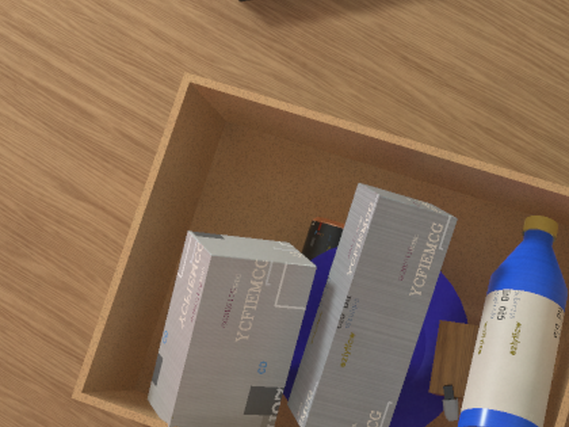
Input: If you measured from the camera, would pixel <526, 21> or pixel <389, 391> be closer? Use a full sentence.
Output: Looking at pixel <526, 21> and pixel <389, 391>, the camera sits closer to pixel <389, 391>.
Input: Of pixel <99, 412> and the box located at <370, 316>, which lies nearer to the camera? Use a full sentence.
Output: Comparing pixel <99, 412> with the box located at <370, 316>, the nearer to the camera is the box located at <370, 316>.
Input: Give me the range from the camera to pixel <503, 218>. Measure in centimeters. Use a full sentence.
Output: The z-distance from the camera to pixel <503, 218> is 116.4 centimeters.
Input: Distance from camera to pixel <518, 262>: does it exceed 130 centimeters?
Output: No
